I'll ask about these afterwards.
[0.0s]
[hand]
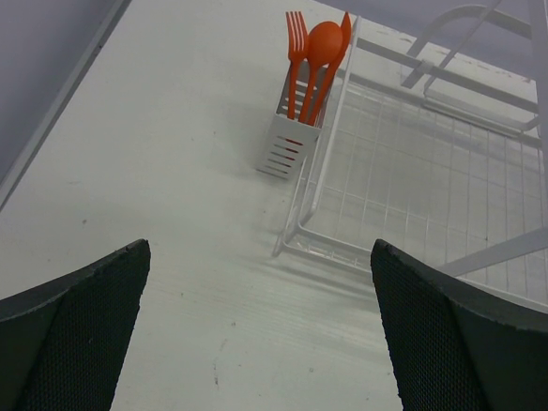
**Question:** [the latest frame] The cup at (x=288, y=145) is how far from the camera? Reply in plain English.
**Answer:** The cup at (x=288, y=145) is at a depth of 38.4 centimeters.

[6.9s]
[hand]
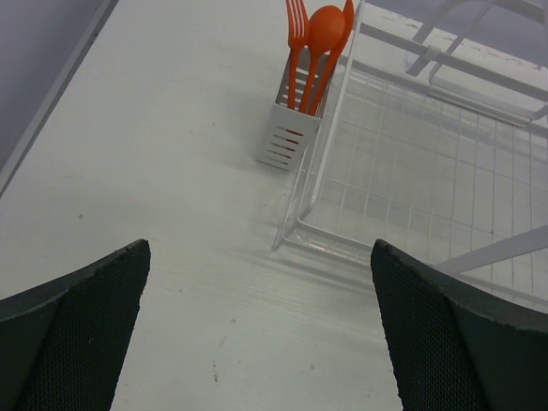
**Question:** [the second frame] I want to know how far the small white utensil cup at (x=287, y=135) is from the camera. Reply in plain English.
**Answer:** The small white utensil cup at (x=287, y=135) has a depth from the camera of 36.9 centimeters.

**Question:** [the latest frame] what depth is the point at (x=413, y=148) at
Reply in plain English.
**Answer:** The distance between the lens and the point at (x=413, y=148) is 49.4 centimeters.

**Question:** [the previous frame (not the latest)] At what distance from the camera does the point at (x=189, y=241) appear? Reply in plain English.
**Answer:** The range from the camera to the point at (x=189, y=241) is 40.4 centimeters.

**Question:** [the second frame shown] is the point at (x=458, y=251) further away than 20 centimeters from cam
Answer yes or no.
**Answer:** yes

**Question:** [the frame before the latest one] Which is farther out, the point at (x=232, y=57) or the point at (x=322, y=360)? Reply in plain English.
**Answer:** Between the point at (x=232, y=57) and the point at (x=322, y=360), the greater distance from the camera belongs to the point at (x=232, y=57).

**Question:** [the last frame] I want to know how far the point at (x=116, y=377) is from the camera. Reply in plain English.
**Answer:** The point at (x=116, y=377) is at a depth of 12.3 centimeters.

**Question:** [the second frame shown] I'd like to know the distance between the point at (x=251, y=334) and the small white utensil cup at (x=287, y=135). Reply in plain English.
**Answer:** The segment joining the point at (x=251, y=334) and the small white utensil cup at (x=287, y=135) has a length of 20.4 centimeters.

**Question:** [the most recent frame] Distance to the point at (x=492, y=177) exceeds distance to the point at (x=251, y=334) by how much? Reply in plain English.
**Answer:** Behind the point at (x=251, y=334), at a greater camera distance, sits the point at (x=492, y=177), by 13.1 centimeters.

